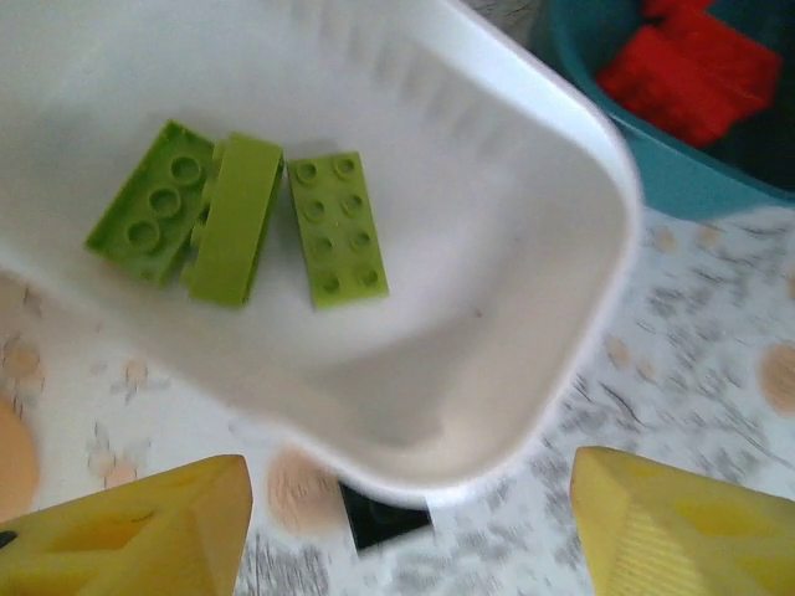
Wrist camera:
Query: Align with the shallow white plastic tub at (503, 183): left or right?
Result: right
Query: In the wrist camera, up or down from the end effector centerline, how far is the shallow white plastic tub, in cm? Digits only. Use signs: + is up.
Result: +2.0
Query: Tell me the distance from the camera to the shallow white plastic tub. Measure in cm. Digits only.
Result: 23.6
